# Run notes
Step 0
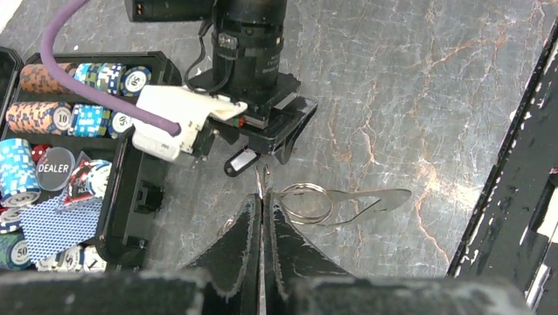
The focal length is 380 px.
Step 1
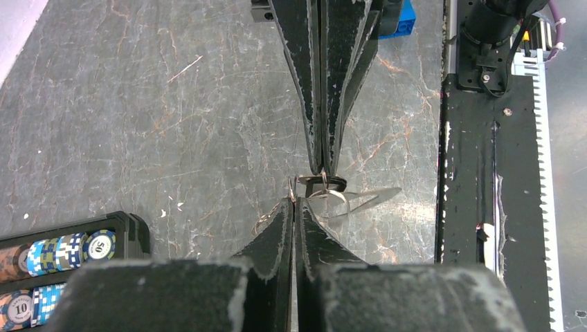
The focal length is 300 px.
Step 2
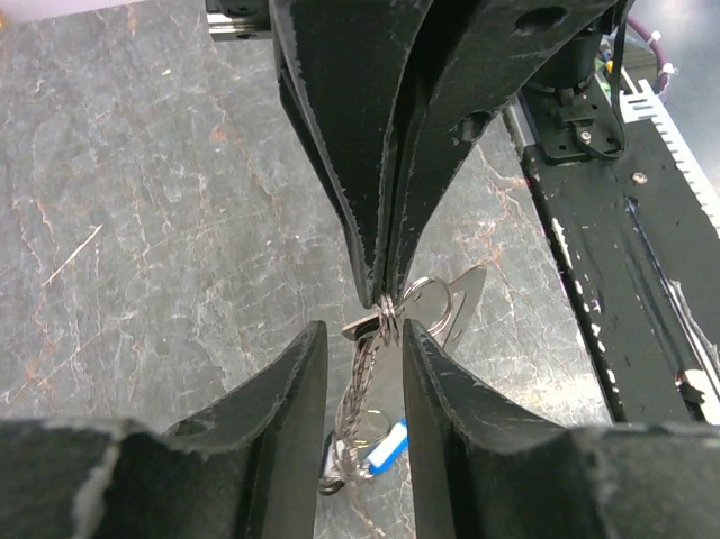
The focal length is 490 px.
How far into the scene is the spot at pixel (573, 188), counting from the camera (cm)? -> 38.7 cm
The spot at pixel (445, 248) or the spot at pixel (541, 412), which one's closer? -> the spot at pixel (541, 412)
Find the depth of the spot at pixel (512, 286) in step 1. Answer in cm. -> 33.2 cm
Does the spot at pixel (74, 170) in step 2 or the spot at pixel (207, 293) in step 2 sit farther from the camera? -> the spot at pixel (74, 170) in step 2
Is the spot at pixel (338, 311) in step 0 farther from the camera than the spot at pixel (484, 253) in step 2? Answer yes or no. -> no
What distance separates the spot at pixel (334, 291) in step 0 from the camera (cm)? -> 3.3 cm
